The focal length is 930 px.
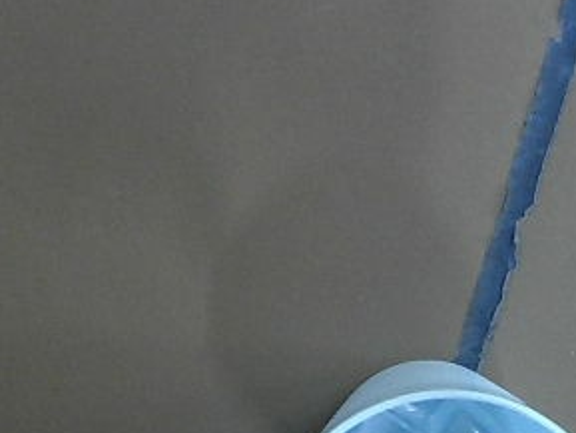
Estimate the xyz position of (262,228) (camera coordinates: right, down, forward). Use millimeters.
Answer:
(-7, 3, 278)

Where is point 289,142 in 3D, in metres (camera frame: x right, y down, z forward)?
(0.001, -0.022, 0.276)

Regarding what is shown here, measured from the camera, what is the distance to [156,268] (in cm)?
28.1

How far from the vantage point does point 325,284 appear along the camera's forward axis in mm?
277

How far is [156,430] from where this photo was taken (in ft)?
0.929

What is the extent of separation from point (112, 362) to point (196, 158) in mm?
65

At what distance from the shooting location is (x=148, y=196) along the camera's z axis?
11.03 inches

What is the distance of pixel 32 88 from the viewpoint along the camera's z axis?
28.2cm

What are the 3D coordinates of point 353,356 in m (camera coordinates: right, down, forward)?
(0.020, 0.041, 0.277)

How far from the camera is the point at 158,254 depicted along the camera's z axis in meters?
0.281

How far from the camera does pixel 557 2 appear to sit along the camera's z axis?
10.47 inches

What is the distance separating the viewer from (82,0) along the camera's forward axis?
0.279m

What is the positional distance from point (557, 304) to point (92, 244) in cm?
13.8

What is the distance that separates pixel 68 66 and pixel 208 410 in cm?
10.9

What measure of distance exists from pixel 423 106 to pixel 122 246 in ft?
0.321

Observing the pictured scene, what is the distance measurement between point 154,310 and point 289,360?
0.042 m

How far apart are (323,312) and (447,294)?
0.121ft

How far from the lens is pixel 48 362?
0.285 m
